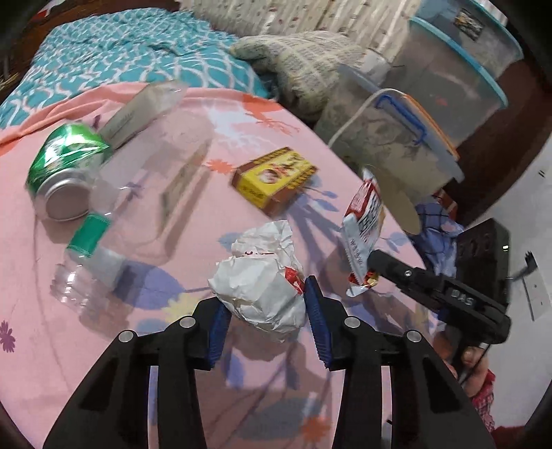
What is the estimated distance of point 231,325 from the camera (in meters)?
0.145

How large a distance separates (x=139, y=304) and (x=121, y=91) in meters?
0.383

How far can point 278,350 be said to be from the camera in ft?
0.482

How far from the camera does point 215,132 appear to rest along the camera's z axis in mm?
294

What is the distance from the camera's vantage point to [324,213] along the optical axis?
27.2cm

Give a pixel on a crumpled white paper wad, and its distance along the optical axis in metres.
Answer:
[259, 283], 0.093 metres

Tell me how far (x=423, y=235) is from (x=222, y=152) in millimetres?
813

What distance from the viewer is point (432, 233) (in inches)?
26.38

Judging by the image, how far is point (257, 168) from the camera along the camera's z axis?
22.9 cm

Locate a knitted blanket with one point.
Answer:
[304,66]

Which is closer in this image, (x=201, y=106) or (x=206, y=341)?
(x=206, y=341)

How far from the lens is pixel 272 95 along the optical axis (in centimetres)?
60.8

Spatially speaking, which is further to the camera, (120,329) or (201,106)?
(201,106)

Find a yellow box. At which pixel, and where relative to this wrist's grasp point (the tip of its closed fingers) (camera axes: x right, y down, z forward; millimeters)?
(273,180), offset (3, -91, 95)

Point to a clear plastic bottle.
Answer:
[114, 225]

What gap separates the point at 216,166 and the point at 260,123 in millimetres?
199

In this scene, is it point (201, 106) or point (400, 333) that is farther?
point (201, 106)

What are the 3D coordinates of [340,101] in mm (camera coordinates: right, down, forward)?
(201, -376, 505)

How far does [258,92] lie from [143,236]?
2.012ft

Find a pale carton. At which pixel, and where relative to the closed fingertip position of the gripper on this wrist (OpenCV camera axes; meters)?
(138,114), offset (-0.123, -0.144, 0.016)

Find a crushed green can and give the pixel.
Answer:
(66, 173)

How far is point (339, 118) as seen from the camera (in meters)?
0.529

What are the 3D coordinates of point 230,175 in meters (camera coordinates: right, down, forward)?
(-0.047, -0.066, 0.241)
